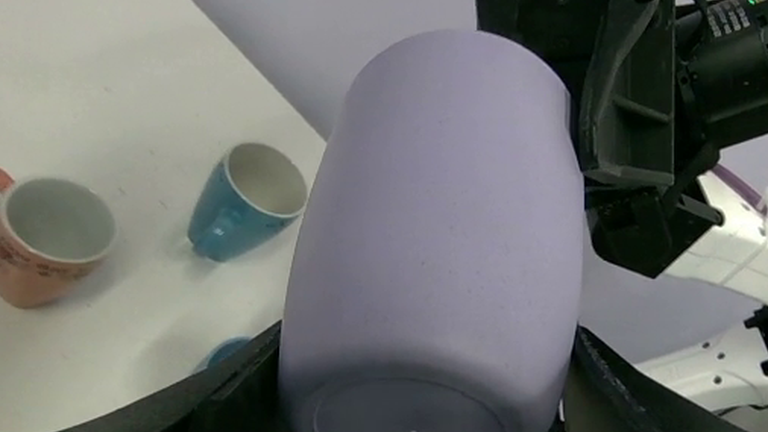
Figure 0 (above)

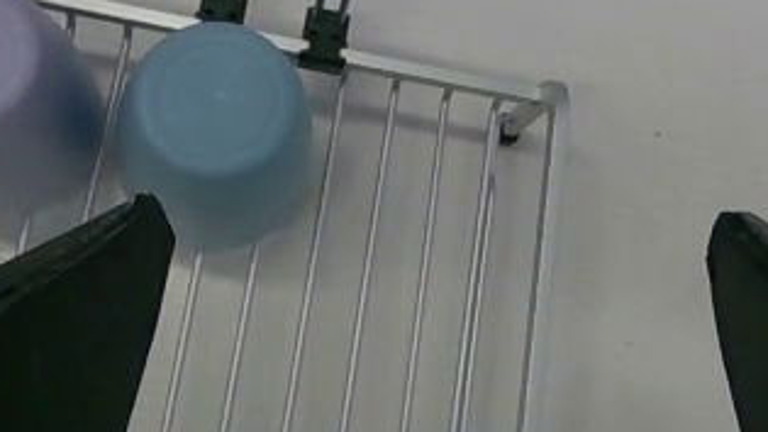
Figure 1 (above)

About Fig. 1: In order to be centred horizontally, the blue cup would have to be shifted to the right.
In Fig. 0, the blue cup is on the left.
